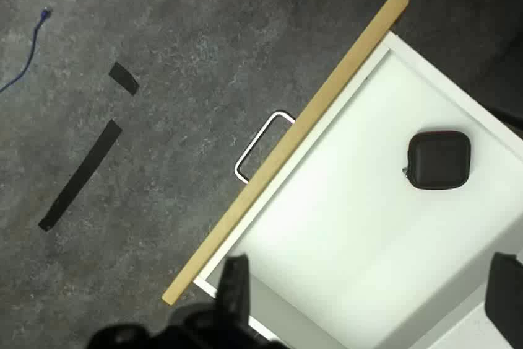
Query: What's the grasp width for the small black case at <439, 160>?
Result: about 74 millimeters
Query: Which is closest to the camera between the dark strip at <80, 176> and the drawer at <351, 228>?
Result: the drawer
Query: What's the distance from my viewpoint to the small black case at <439, 160>?
Result: about 561 millimeters
